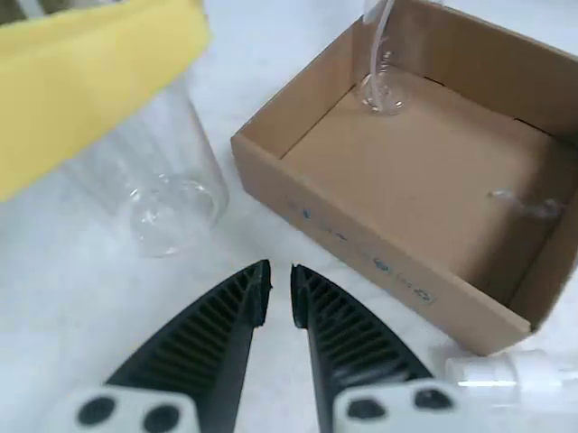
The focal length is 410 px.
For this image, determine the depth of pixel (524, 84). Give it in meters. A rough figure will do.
0.24 meters.
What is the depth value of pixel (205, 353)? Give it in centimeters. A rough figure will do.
9 centimeters.
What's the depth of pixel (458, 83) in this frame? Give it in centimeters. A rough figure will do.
27 centimeters.
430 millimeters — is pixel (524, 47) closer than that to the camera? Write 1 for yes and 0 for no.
1
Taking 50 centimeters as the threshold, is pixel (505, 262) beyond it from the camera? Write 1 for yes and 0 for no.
0
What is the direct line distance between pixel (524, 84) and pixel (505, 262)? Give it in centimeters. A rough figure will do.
11 centimeters.
